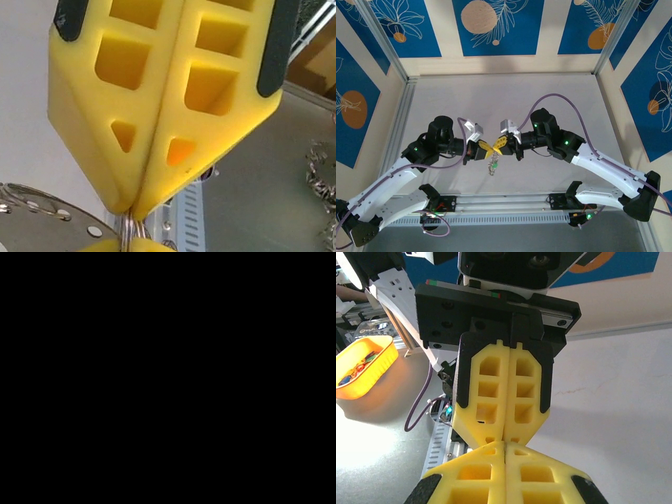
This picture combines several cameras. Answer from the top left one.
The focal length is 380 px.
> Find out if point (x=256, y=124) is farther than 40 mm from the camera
Yep
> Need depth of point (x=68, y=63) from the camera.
Roughly 73 mm
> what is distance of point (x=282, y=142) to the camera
Roughly 703 mm
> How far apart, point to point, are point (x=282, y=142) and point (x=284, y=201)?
Roughly 141 mm
